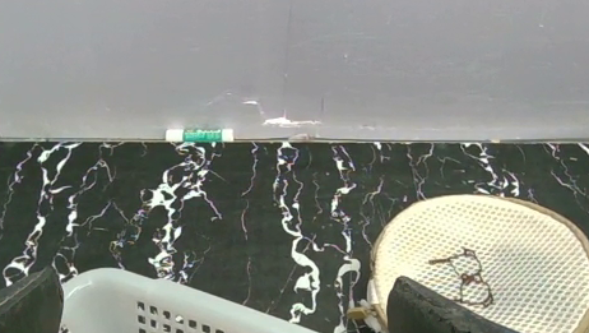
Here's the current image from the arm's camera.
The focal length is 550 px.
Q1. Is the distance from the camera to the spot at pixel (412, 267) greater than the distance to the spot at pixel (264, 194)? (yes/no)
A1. no

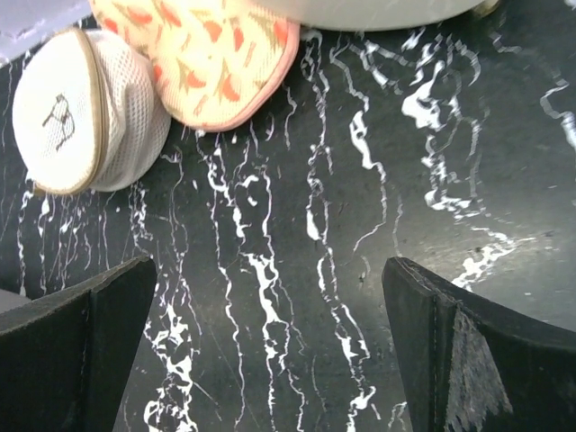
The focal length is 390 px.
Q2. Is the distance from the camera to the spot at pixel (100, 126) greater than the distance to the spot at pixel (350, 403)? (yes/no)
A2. yes

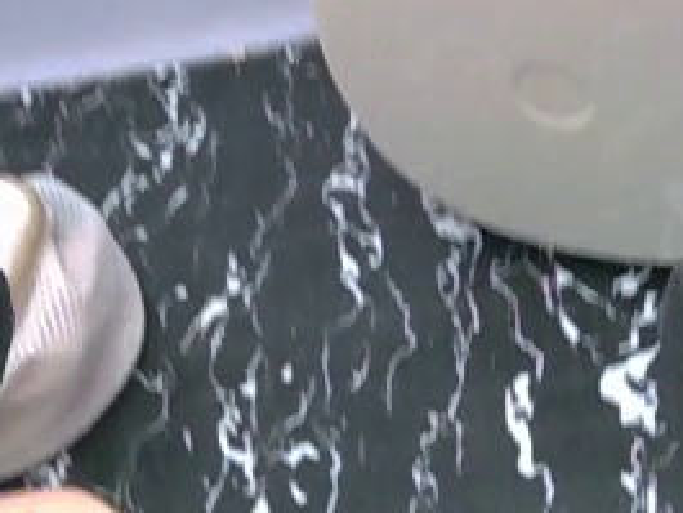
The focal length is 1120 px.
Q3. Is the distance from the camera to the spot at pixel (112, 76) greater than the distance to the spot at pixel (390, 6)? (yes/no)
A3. yes

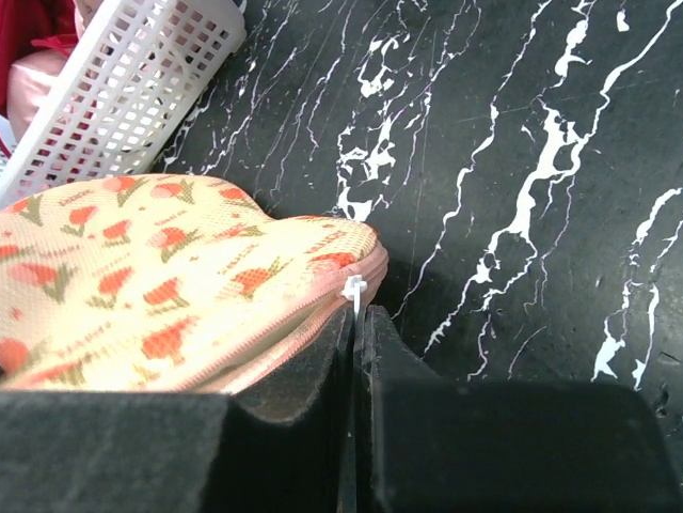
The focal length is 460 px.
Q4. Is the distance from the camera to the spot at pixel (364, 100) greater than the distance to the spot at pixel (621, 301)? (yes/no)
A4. yes

